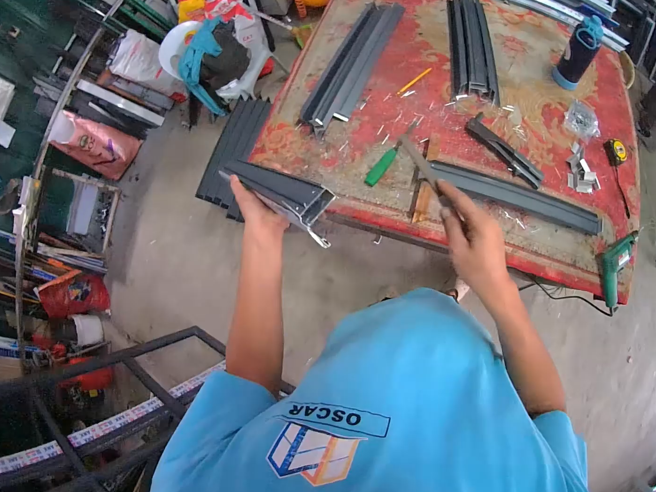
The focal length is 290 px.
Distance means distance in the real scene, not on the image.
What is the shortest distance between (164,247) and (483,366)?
1.976 m

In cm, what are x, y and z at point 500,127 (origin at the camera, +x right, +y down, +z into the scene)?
(47.4, -31.2, 63.2)

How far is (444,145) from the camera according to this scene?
678 millimetres

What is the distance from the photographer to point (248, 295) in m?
0.397

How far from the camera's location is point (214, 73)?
1.218 meters

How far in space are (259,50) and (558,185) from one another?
1.571m

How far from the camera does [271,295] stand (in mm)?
406

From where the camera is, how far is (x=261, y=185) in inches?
16.67

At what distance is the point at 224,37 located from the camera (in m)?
1.205

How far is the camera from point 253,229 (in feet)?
1.338

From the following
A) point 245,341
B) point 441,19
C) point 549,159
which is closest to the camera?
point 245,341

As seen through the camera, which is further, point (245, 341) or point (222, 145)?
point (222, 145)

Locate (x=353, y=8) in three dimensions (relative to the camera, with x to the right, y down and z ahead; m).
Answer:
(0.102, -0.876, 0.795)

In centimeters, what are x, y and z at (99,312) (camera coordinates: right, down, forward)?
(-197.9, 62.7, 188.0)

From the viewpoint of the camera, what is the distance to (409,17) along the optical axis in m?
0.737

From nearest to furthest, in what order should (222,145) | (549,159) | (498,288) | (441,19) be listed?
(498,288) < (549,159) < (441,19) < (222,145)

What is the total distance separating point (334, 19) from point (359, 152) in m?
0.556

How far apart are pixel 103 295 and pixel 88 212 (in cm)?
88.2

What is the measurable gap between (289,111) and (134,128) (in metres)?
2.021

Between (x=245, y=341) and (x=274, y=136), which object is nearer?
(x=245, y=341)

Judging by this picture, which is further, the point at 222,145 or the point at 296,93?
the point at 222,145

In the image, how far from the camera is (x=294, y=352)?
4.301ft

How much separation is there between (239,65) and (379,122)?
3.465 ft
